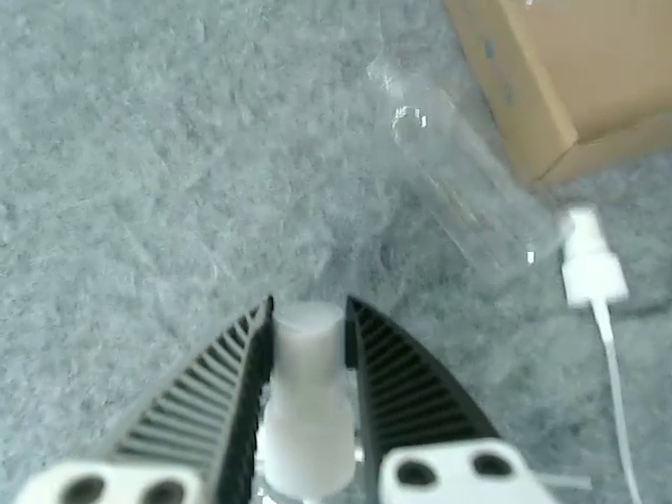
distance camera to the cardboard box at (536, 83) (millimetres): 173
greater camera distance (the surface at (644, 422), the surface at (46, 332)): surface at (46, 332)
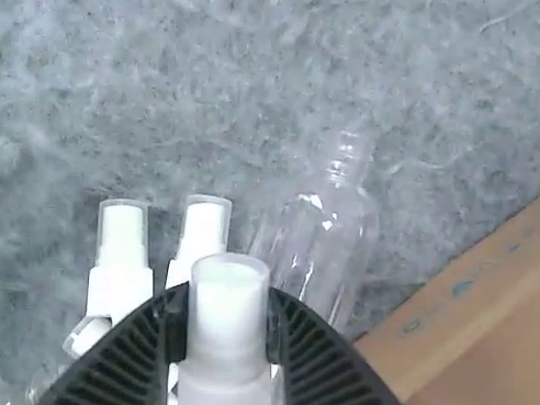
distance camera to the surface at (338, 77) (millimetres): 210
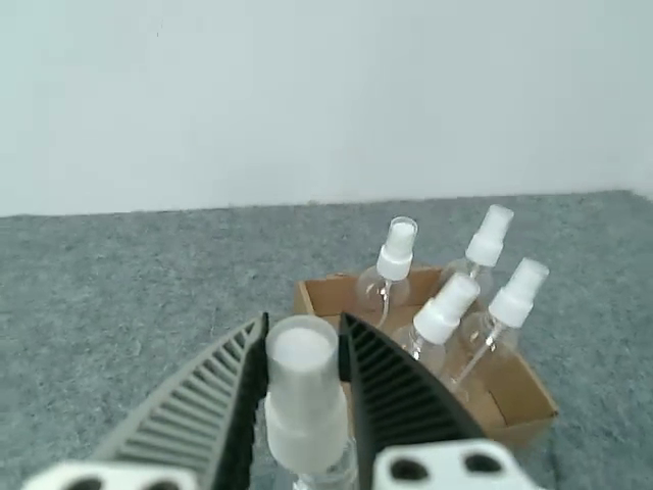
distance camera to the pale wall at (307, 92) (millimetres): 469
